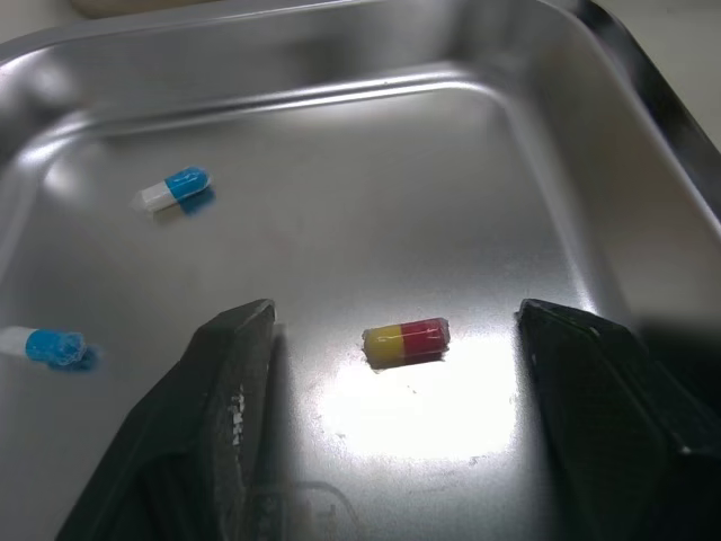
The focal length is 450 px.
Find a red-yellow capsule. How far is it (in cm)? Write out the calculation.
Position in the image: (389, 344)
Endpoints: (364, 349), (448, 335)
Size in pixels = sqrt((448 - 364)^2 + (349 - 335)^2) = 85 px
Actual size ≈ 1.9 cm
Distance = focal length * actual size / size in pixels = 450 * 1.9 / 85 = 10.1 cm
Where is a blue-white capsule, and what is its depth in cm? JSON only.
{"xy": [192, 180], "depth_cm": 13.0}
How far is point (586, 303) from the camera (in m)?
0.103
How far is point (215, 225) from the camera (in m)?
0.129
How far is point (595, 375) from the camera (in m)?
0.073
